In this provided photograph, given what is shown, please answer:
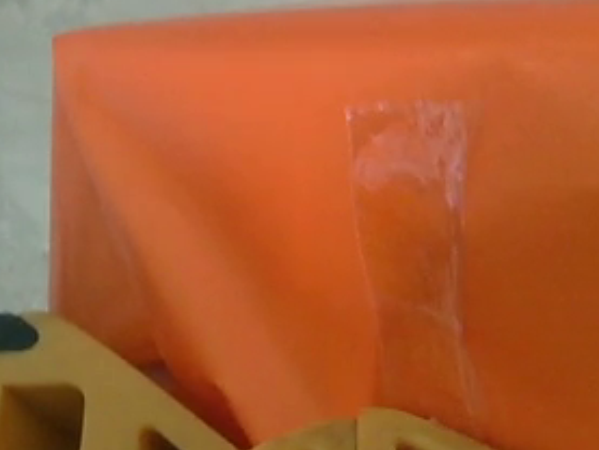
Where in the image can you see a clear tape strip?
[407,228]

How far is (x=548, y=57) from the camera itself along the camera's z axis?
7.3cm

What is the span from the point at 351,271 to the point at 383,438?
0.02 m

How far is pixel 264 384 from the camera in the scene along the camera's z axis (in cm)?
11.0

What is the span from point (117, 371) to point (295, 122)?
39 mm

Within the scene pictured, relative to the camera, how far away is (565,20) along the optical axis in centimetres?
7.4

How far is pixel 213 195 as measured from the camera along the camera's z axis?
11.2 cm

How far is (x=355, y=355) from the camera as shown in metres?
0.10

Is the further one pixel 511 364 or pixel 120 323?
pixel 120 323

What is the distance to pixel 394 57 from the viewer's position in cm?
8.7

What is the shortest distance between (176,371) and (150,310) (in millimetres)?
10

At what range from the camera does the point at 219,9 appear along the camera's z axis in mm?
357

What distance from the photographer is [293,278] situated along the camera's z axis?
0.10m

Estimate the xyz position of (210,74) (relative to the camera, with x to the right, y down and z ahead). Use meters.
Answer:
(-0.011, -0.020, 0.110)

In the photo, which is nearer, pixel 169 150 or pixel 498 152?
pixel 498 152

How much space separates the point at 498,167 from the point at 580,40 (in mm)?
14

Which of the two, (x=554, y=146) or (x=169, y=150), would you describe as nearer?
(x=554, y=146)

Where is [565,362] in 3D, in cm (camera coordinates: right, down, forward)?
(2.4, 1.2, 7.7)
